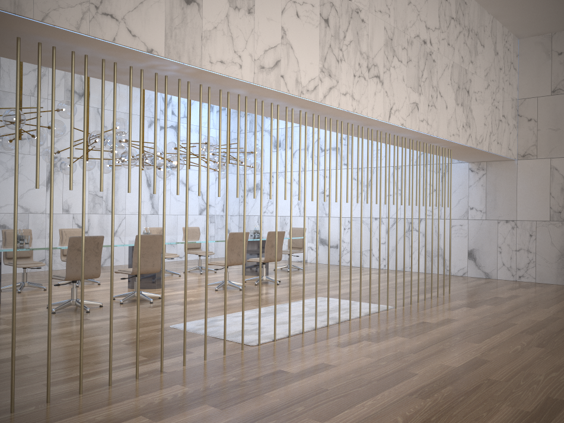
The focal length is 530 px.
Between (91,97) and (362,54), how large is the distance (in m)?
8.12

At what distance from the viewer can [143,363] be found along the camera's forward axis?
15.0ft

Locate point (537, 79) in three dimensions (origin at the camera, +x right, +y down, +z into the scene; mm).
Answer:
(5157, -2663, 10690)

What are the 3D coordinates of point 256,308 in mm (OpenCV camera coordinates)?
(-356, 1347, 7326)

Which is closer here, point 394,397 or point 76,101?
point 394,397

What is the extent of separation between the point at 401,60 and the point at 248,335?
408 cm

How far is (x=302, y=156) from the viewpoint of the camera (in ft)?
47.5

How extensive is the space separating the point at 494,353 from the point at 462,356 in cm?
37

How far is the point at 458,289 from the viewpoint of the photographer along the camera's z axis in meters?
9.48

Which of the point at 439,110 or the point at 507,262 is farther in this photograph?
the point at 507,262

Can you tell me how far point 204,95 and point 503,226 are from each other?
8060mm

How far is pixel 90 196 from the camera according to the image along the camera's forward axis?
1222cm

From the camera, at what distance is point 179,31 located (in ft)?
13.5

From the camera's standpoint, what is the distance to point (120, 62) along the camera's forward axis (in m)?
4.15

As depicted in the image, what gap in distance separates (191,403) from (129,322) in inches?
113

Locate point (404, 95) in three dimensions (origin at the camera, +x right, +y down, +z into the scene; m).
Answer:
(1.64, -1.55, 7.03)

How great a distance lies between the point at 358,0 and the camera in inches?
241

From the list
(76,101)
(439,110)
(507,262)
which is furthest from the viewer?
(76,101)

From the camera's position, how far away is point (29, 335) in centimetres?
552

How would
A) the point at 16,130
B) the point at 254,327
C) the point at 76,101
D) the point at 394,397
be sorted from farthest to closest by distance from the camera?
the point at 76,101 → the point at 254,327 → the point at 394,397 → the point at 16,130

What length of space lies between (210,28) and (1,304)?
17.3 feet

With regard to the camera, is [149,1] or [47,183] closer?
[149,1]

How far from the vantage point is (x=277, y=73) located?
502 centimetres
